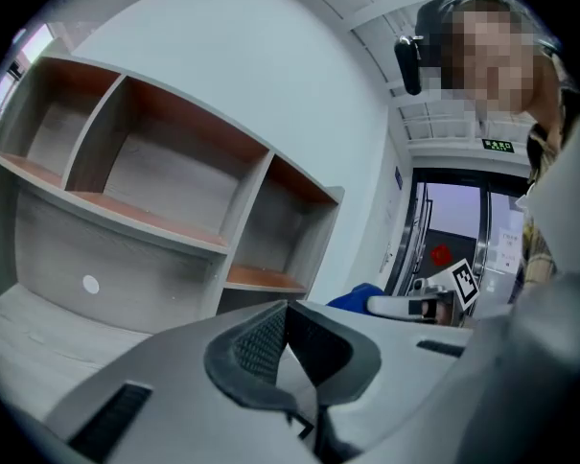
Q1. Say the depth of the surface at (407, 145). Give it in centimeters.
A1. The camera is 138.4 cm from the surface at (407, 145).

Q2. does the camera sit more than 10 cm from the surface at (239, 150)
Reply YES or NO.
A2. YES

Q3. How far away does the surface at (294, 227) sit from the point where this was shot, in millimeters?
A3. Approximately 502 mm.

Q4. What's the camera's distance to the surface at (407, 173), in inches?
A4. Estimated at 57.6 in.

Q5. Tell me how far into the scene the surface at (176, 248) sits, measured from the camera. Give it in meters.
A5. Roughly 0.288 m.

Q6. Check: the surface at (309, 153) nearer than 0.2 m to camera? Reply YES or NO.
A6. NO

